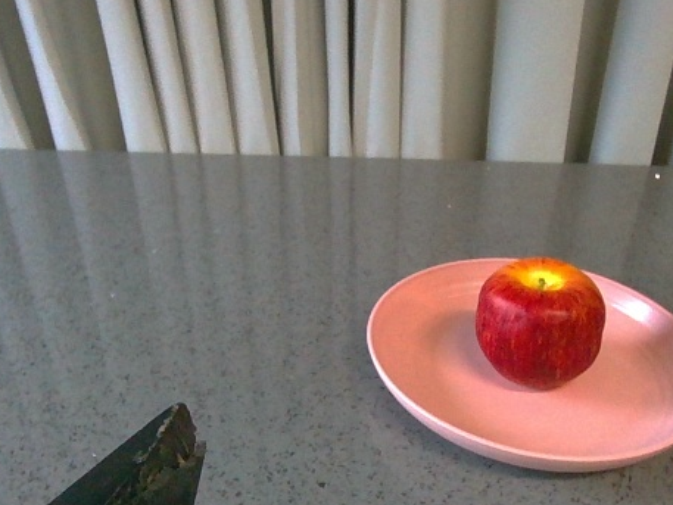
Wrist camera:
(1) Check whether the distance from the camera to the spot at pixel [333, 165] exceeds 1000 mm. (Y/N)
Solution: N.
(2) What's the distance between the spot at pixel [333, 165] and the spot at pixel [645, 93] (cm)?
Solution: It's about 37 cm.
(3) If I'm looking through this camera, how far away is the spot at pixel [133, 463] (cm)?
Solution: 8 cm or so.
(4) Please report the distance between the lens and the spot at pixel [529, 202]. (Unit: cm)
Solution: 60 cm, roughly.
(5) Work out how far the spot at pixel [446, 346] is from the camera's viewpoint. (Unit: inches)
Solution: Roughly 14 in from the viewpoint.
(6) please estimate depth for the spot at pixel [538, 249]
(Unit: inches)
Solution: Maybe 20 in.
